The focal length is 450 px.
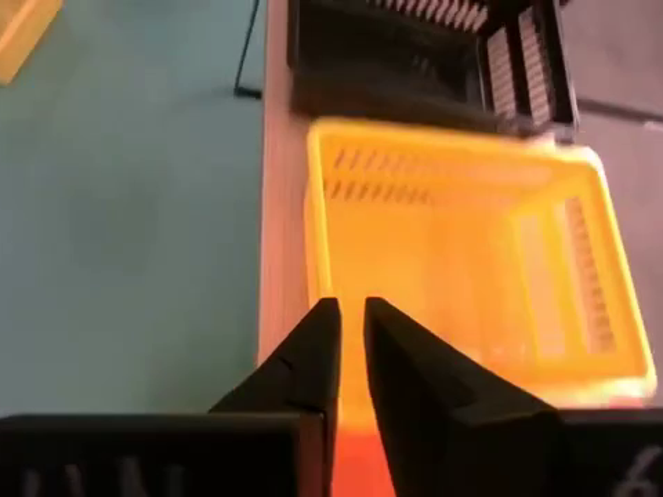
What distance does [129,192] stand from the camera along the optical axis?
0.339m

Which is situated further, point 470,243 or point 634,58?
point 634,58

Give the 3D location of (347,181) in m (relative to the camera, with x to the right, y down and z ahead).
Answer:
(0.007, -0.031, 0.211)

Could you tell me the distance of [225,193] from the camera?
0.365 meters

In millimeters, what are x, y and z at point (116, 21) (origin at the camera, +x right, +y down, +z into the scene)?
(-181, -191, 371)

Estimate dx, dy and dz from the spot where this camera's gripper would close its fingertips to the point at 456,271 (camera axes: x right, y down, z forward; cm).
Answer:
(5.9, -0.6, 13.1)

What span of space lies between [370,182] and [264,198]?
0.170ft

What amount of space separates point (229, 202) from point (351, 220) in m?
0.167

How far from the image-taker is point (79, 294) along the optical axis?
30.8cm

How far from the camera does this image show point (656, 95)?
1777 mm

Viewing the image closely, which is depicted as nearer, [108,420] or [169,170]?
[108,420]

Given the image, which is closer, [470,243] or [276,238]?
[276,238]

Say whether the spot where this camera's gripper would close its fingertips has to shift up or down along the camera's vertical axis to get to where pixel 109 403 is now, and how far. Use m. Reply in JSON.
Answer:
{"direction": "down", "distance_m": 0.086}

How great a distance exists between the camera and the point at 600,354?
0.697 ft

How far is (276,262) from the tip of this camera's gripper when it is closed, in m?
0.108

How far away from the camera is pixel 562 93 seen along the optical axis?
23.4 centimetres

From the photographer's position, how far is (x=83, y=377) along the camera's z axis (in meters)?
0.296

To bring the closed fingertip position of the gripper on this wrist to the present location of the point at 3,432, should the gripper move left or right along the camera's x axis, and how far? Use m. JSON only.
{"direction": "left", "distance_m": 0.032}

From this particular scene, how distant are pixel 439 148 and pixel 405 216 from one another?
0.050 m

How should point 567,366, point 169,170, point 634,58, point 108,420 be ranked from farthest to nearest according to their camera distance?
point 634,58, point 169,170, point 567,366, point 108,420

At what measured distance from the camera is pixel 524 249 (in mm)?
253

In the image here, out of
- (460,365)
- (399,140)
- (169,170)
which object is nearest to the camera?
(460,365)

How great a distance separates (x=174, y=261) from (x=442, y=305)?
205 millimetres

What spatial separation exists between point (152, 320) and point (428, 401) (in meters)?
0.293

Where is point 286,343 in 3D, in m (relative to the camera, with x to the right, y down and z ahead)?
(-0.008, 0.017, 0.080)

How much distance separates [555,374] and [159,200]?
0.952 ft

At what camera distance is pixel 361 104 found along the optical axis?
22.1cm
